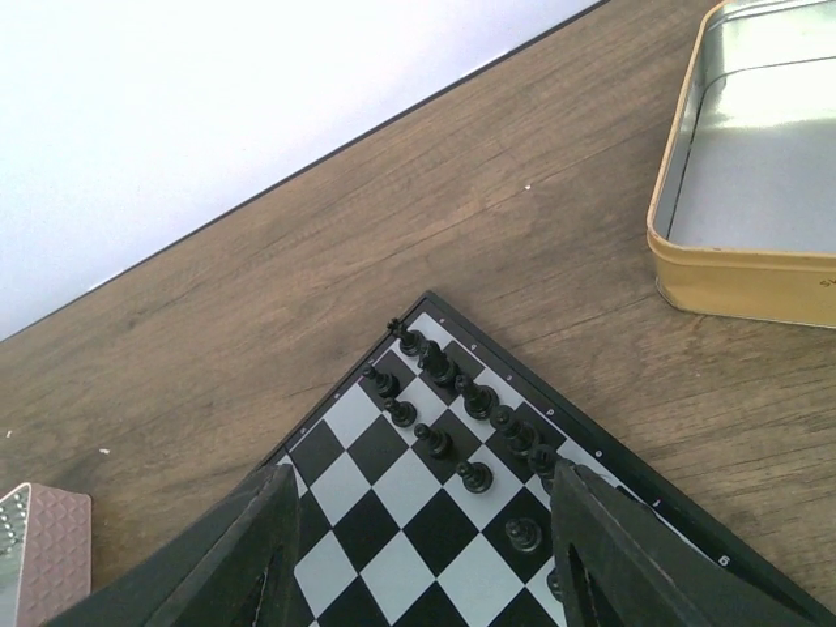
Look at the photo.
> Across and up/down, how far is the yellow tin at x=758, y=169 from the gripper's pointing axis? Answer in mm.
right by 198 millimetres, up by 23 millimetres
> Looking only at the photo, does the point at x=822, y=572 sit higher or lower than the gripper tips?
lower
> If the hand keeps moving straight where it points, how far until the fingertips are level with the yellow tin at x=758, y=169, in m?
0.24 metres
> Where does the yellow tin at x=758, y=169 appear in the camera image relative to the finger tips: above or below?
above
